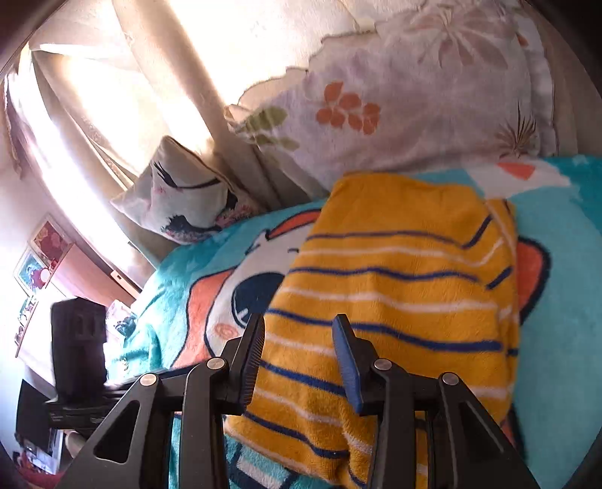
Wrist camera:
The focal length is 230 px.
Prompt: How far off is the surface at [237, 343] from whoever took this picture in cm? No need to be exact.
Response: About 9cm.

Prompt: Could you estimate how far the surface at [237, 234] is from the camera in cm? No need to be exact.
Response: About 47cm.

Prompt: Which of the surface at [414, 170] or the surface at [127, 329] is the shorter distance from the camera?
Response: The surface at [414, 170].

Prompt: Between the surface at [127, 329] and the surface at [237, 343], how far is it in cm? No need to be exact.
Response: About 63cm.

Prompt: Estimate the camera's range to the surface at [128, 116]. In cm, please. No need to be exact.
Response: About 39cm.

Prompt: Where along the depth axis is the surface at [353, 76], counting from the camera in cm? No need to be exact.
Response: About 20cm.

Prompt: In this picture, how far from the camera is the surface at [340, 222] in cm? No need to be exact.
Response: About 22cm.

Prompt: Please estimate how far the surface at [128, 116] lies from the surface at [414, 170]. In cm, please. No need to be exact.
Response: About 65cm.

